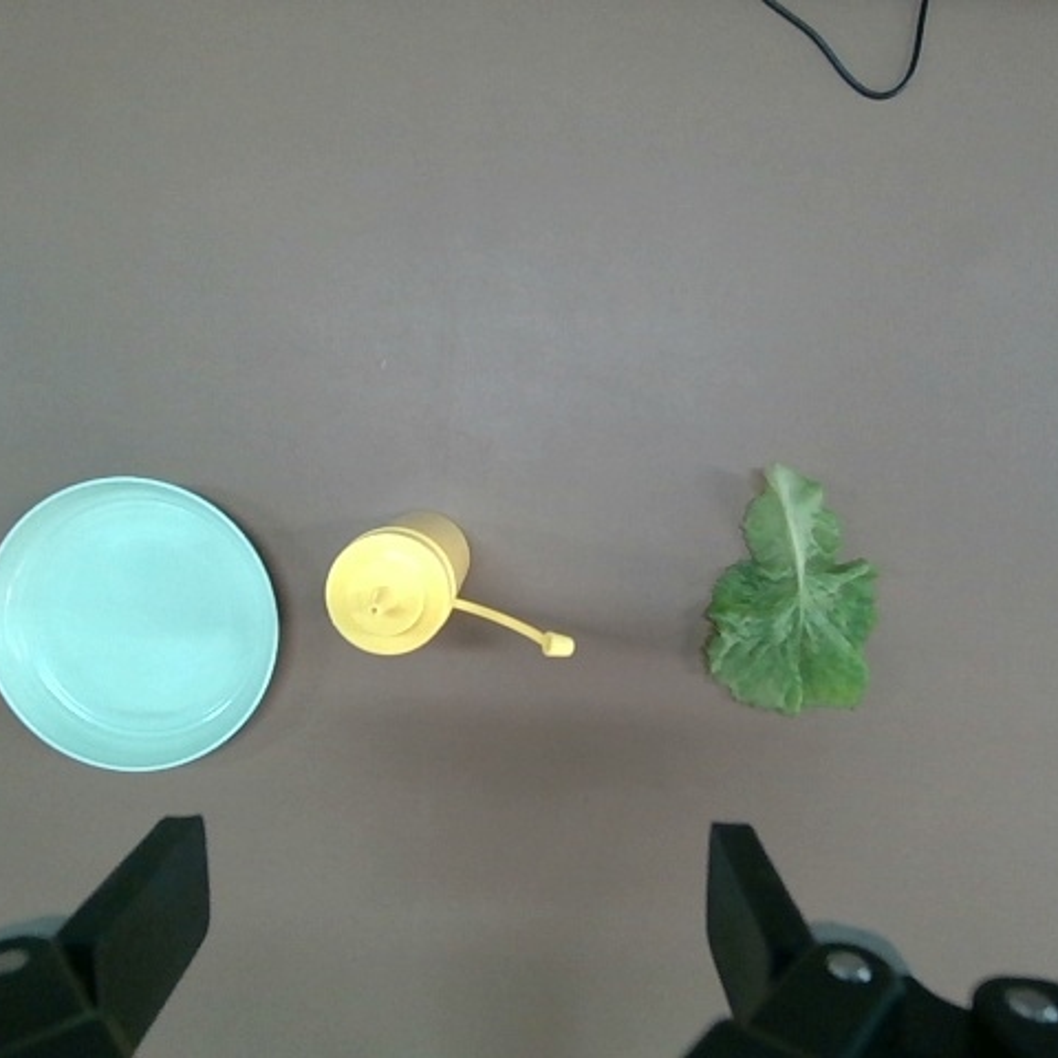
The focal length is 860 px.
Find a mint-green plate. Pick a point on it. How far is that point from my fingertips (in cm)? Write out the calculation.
Where the fingertips would meet: at (467, 843), depth ≈ 16.4 cm
Mint-green plate: at (128, 616), depth ≈ 58.2 cm
Ahead = object depth − fingertip depth = 58.2 − 16.4 = 41.8 cm
Right of the fingertips ≈ -25.9 cm
Down from the fingertips ≈ -0.3 cm
Straight-line distance = √(ahead² + right² + down²) = √(41.8² + (-25.9)² + (-0.3)²) = 49.2 cm
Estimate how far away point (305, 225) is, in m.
0.567
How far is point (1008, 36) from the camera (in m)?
0.557
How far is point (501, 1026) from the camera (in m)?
0.615
